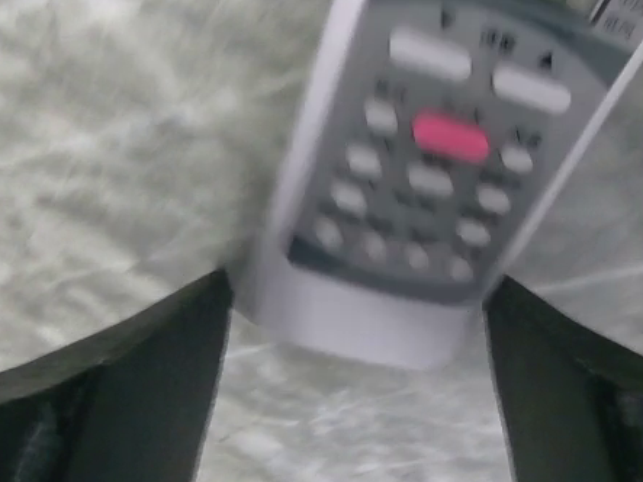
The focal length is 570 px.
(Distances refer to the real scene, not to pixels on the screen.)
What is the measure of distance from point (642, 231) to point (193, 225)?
11.0 cm

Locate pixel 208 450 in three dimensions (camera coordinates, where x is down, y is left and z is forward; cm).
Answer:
(7.4, 3.9, 20.8)

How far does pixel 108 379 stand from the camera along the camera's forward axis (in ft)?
0.296

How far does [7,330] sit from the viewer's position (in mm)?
172

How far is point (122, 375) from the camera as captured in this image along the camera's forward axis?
0.312ft

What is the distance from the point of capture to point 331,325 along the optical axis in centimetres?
13.1

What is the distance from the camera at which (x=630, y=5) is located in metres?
0.085

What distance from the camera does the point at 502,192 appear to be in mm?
107

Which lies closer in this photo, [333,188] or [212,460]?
[333,188]

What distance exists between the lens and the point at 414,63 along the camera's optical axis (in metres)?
0.093

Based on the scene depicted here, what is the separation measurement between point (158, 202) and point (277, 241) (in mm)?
35

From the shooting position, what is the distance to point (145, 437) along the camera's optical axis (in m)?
0.104

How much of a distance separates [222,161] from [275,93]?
0.070 feet

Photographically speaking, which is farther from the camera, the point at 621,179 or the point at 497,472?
the point at 497,472

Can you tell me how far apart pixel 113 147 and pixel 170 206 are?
0.019 metres

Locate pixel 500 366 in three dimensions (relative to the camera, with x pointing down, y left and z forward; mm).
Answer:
(29, -42, 132)

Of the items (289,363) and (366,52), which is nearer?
(366,52)
